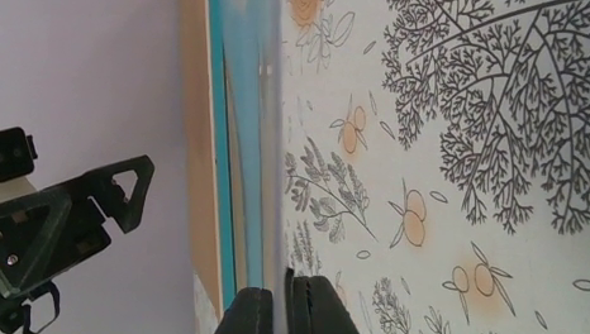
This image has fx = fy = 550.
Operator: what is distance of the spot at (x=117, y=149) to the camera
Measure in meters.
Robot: About 0.718 meters from the camera.
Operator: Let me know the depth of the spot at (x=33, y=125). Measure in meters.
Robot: That's 0.681 meters.
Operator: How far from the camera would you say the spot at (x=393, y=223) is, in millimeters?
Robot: Roughly 159 millimeters from the viewpoint.
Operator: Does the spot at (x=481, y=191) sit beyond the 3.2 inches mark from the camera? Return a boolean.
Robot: True
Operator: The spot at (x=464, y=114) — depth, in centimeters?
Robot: Looks like 12.2 centimeters.
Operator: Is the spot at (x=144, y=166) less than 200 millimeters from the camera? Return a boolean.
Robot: False
